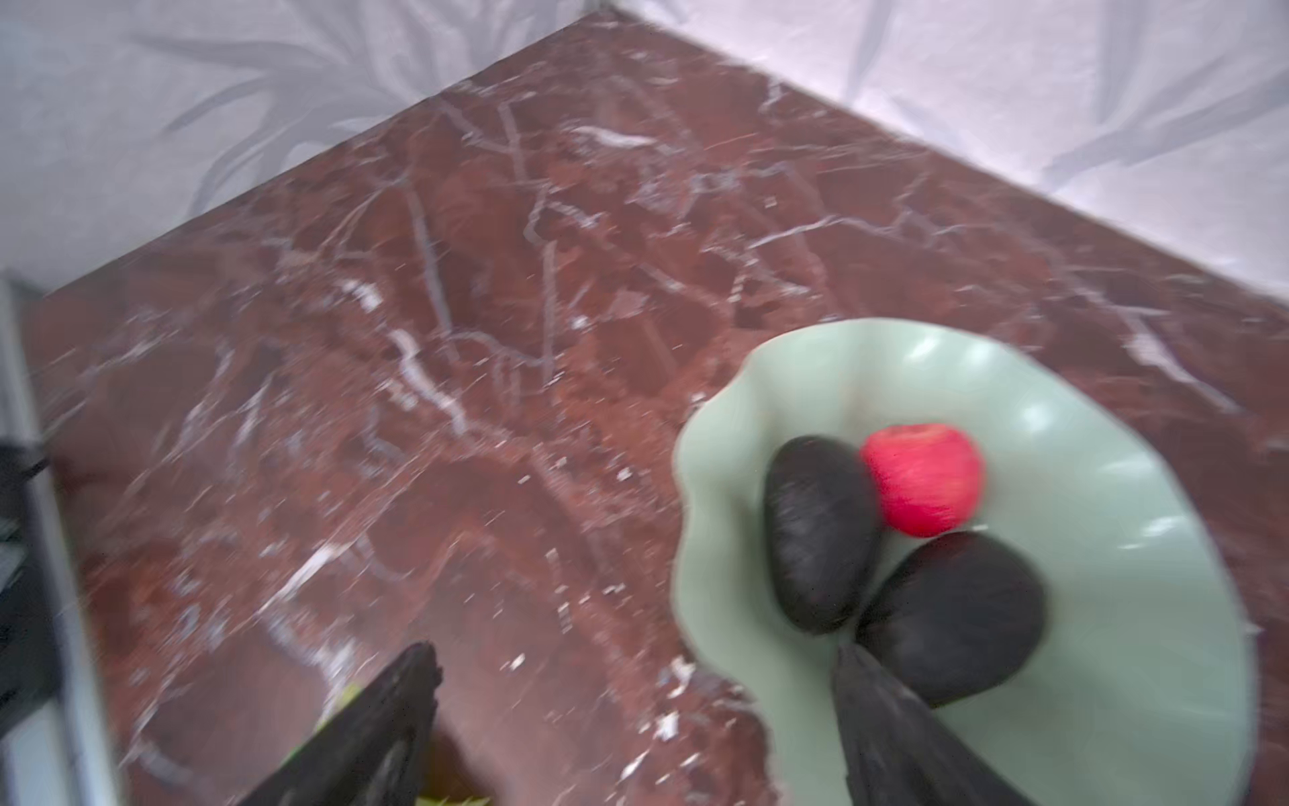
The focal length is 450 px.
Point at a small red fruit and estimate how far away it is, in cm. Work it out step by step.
Pixel: (924, 477)
Edges: (879, 493), (982, 457)
Apparent size = √((982 − 879)² + (493 − 457)²) = 109 px
Real size ≈ 5.4 cm
Depth = focal length × real size ÷ apparent size = 450 × 5.4 ÷ 109 = 22.3 cm
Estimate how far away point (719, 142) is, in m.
0.450
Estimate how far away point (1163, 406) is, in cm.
28.9
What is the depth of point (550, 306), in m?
0.362
